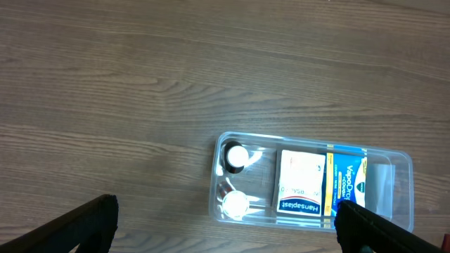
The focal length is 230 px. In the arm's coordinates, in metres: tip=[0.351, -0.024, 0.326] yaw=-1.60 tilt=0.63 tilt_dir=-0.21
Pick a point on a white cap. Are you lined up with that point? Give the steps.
White cap: pixel (238, 153)
Going straight down, the gripper lands at: (202, 173)
Offset right in the picture ≈ 0.046 m
Offset up in the picture ≈ 0.032 m
Picture right, in the arm's axes = (cos(yaw), sin(yaw)) = (cos(-1.60), sin(-1.60)) = (-0.029, -1.000)
Picture up, in the arm's axes = (-sin(yaw), cos(yaw)) = (1.000, -0.029)
Move = offset right × picture right + offset up × picture up = 0.046 × (-0.029, -1.000) + 0.032 × (1.000, -0.029) = (0.031, -0.047) m
Goal = tip + move = (0.351, -0.024) + (0.031, -0.047) = (0.382, -0.071) m
Length of the move = √(0.031² + (-0.047)²) = 0.056 m
Lined up (within 0.02 m)? 0.056 ≥ 0.02, so no
